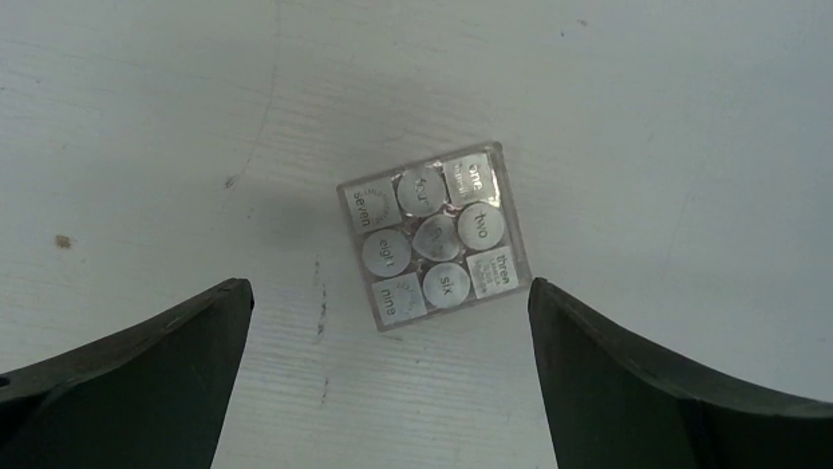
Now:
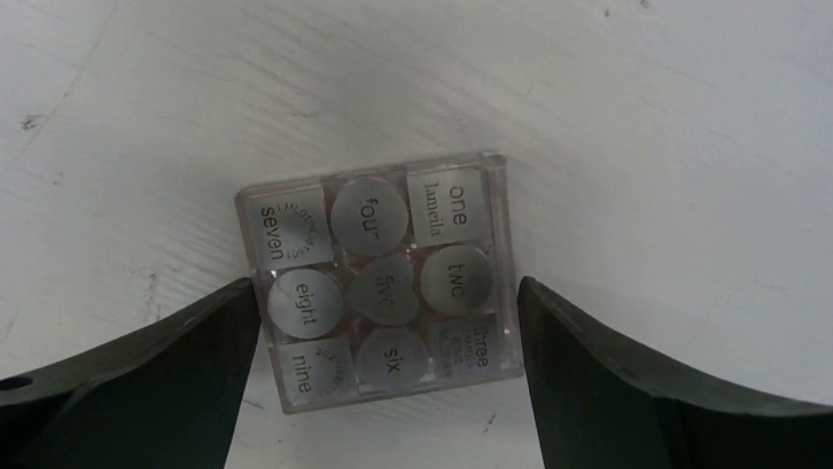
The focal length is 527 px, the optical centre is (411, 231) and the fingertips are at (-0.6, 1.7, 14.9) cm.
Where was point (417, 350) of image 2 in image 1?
[461, 276]
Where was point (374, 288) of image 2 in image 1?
[429, 237]
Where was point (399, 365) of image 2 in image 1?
[451, 288]
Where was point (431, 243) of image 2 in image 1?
[462, 203]
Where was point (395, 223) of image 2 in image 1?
[438, 193]
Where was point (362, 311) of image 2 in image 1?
[423, 254]
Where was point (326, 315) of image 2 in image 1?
[400, 259]
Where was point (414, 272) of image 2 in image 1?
[453, 223]
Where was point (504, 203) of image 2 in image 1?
[505, 174]
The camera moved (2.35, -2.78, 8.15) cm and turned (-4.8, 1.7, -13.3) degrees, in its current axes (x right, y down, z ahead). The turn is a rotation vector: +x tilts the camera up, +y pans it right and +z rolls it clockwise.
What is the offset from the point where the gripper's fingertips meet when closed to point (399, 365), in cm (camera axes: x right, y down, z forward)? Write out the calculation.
Match in image 1: (451, 288)
Lens distortion: small
Corrected for the turn = (451, 288) rotated by (4.8, -1.7, 13.3) degrees = (426, 250)
Parallax in y = 250 − 365 = -115 px
Pixels from centre = 250 − 231 = 19 px
Depth = (focal length × move down − pixels from centre × move ahead) ÷ parallax = (527 × (-2.78) − 19 × 8.15) ÷ (-115) = (-1465.06 − 154.85) ÷ (-115) = -1619.91 ÷ (-115) = 14.1 cm
Right of the camera = (x − centre x) × depth ÷ focal length = (399 − 411) × 14.1 ÷ 527 = -0.3 cm
Down from the camera = (y − centre y) × depth ÷ focal length = (365 − 231) × 14.1 ÷ 527 = 3.6 cm
From the fingertips = (right, down, depth) − fingertips = (-0.3, 3.6, 14.1) − (-0.6, 1.7, 14.9) = (0.3, 1.9, -0.8) cm
Would the fingertips close on that exact spot? yes
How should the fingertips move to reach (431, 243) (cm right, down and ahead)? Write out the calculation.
Match in image 1: (462, 203)
Lens distortion: small
Corrected for the turn = (462, 203) rotated by (4.8, -1.7, 13.3) degrees = (457, 170)
Parallax in y = 170 − 243 = -73 px
Pixels from centre = 170 − 231 = -61 px
Depth = (focal length × move down − pixels from centre × move ahead) ÷ parallax = (527 × (-2.78) − (-61) × 8.15) ÷ (-73) = (-1465.06 − (-497.15)) ÷ (-73) = -967.91 ÷ (-73) = 13.3 cm
Right of the camera = (x − centre x) × depth ÷ focal length = (431 − 411) × 13.3 ÷ 527 = 0.5 cm
Down from the camera = (y − centre y) × depth ÷ focal length = (243 − 231) × 13.3 ÷ 527 = 0.3 cm
From the fingertips = (right, down, depth) − fingertips = (0.5, 0.3, 13.3) − (-0.6, 1.7, 14.9) = (1.1, -1.4, -1.6) cm
Would the fingertips close on that exact spot? no
